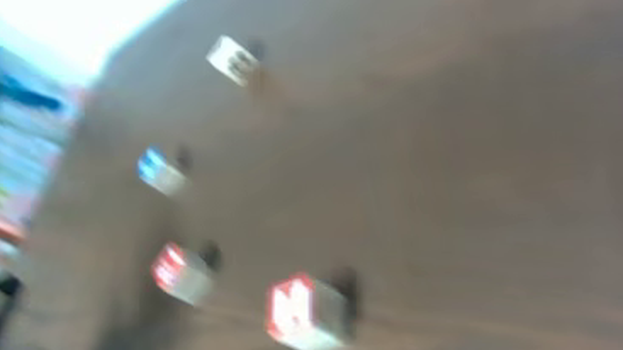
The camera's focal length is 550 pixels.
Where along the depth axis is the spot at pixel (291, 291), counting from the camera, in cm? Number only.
30.7
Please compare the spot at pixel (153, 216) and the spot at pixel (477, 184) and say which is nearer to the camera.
spot at pixel (477, 184)
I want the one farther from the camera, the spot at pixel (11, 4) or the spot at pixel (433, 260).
spot at pixel (11, 4)
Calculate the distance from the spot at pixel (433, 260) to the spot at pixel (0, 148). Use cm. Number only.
131.0
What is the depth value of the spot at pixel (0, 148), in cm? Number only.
129.3
